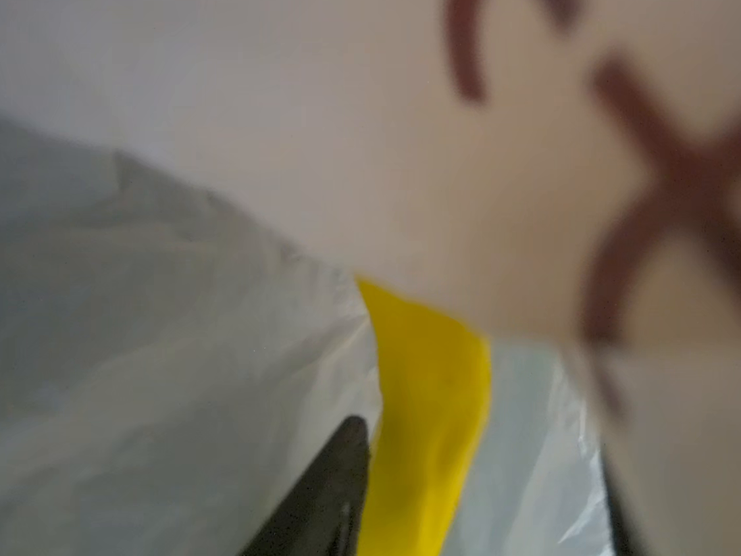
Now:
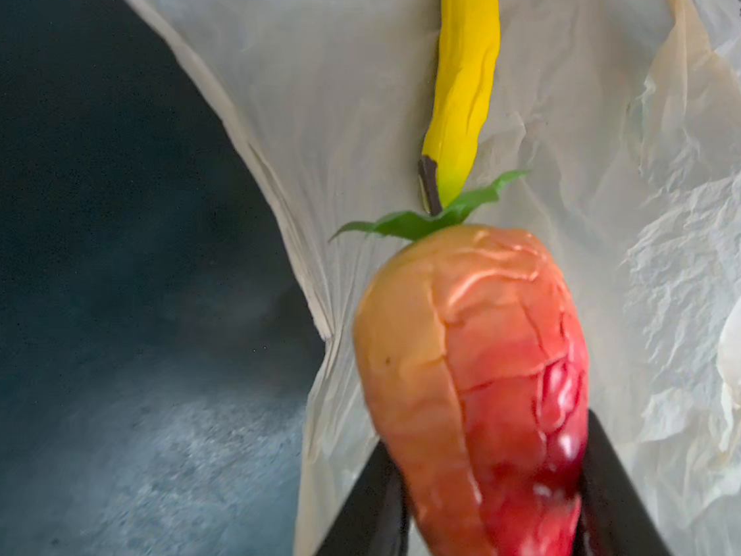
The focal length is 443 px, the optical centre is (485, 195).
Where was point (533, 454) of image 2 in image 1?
moved
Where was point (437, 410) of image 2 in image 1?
moved
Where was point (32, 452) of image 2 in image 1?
out of view
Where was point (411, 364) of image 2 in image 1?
moved
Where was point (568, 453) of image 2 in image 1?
moved
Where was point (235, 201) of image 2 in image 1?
out of view
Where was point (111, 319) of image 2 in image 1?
out of view
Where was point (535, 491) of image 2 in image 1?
moved
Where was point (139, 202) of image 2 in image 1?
out of view
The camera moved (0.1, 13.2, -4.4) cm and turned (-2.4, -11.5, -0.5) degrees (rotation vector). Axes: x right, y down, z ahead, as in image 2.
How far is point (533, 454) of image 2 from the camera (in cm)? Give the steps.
In image 1: it moved, so can't triangulate
Depth by eye ~ 6.9 cm
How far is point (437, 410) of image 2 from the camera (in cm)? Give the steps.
In image 1: it moved, so can't triangulate
Depth by eye ~ 7.0 cm
